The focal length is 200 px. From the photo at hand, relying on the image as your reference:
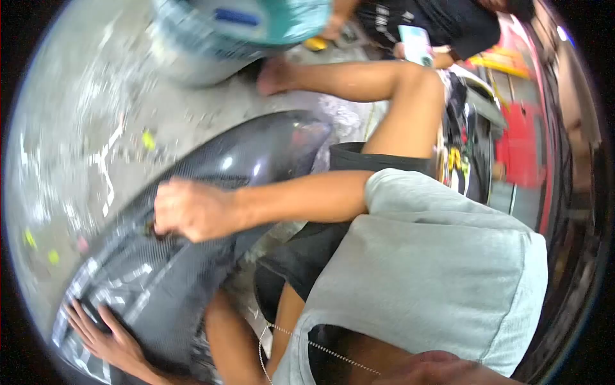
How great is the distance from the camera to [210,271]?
0.276 metres

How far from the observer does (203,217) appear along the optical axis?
21.7cm

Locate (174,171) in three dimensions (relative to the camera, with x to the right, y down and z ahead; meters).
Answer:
(-0.221, -0.031, 0.276)

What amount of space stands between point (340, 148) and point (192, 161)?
1.124 feet

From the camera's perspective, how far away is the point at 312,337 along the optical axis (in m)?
0.185

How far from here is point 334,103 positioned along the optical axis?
0.757 meters

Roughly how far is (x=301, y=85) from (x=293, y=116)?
0.296 feet

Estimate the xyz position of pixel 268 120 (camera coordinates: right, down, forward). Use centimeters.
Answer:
(-9.0, -16.3, 44.1)

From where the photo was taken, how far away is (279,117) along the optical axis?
1.533 ft

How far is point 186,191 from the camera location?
0.212m

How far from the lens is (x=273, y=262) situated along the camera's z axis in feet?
1.323

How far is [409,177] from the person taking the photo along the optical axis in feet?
0.797

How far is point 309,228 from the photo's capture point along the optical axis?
459 mm

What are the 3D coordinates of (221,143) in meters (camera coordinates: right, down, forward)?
(-0.158, -0.086, 0.337)
